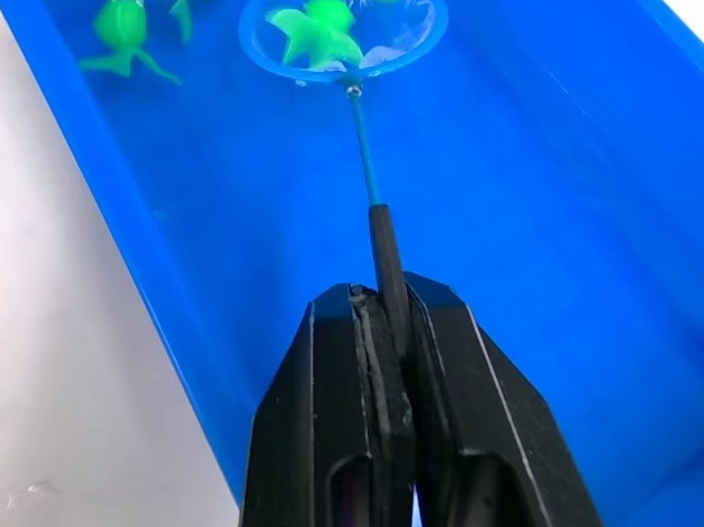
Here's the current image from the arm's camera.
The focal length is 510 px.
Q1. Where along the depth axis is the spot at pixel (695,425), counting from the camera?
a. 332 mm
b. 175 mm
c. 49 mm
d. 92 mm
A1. b.

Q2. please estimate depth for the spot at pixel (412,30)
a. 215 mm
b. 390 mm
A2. a.

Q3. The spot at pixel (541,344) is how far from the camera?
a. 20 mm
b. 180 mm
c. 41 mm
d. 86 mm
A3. b.

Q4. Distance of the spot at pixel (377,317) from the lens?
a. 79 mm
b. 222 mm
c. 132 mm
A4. a.

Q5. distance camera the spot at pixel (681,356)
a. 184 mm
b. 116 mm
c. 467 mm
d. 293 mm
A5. a.

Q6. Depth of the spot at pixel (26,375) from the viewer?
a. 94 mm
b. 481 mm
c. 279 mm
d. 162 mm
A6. d.

